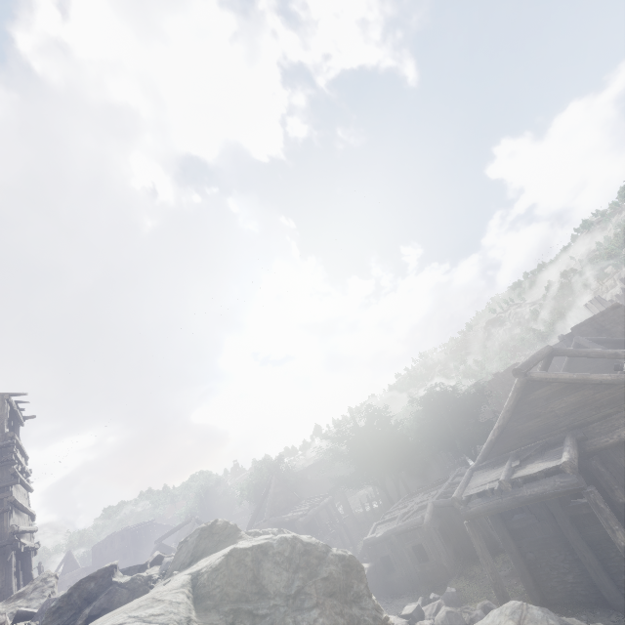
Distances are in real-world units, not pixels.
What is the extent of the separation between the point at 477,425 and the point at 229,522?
31.3 meters

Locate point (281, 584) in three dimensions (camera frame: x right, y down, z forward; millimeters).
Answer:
(-496, 4389, 5043)

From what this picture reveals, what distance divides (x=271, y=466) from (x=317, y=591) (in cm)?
4176

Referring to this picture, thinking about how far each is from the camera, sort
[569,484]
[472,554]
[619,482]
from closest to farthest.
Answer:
[569,484] → [619,482] → [472,554]

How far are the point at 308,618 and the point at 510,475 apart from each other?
34.2 ft

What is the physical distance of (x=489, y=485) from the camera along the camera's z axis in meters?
12.1

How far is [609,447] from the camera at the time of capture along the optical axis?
11.0 meters

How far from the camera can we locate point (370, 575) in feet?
61.0

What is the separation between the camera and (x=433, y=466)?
3947 cm

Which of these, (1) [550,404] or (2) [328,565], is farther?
(1) [550,404]

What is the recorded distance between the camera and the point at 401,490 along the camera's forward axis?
42375 mm

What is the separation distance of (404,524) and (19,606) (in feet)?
58.4

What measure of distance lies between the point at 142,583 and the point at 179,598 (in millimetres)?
1820

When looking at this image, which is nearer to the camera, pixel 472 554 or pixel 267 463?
pixel 472 554

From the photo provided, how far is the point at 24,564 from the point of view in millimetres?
12281

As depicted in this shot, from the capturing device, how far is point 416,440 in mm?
33531

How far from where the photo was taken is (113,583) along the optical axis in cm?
518

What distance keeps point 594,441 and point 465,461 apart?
3784 centimetres

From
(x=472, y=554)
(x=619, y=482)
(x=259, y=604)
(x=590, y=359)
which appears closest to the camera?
(x=259, y=604)

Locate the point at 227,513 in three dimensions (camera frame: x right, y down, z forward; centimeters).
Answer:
(-1542, 3622, 5641)

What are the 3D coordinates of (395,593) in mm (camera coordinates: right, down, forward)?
(4708, 16017, 17828)

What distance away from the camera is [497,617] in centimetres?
922

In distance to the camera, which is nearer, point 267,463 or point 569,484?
point 569,484
